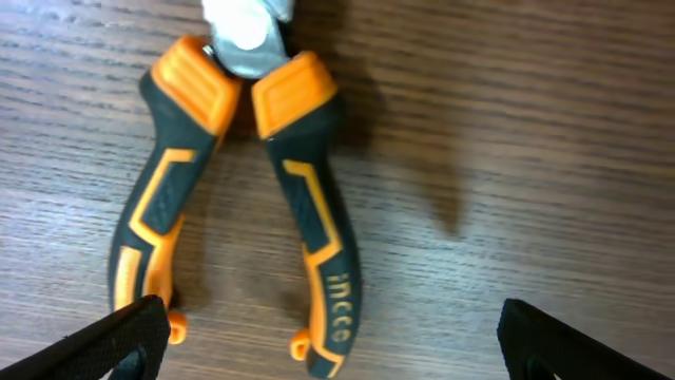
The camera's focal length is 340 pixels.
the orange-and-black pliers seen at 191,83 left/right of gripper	left
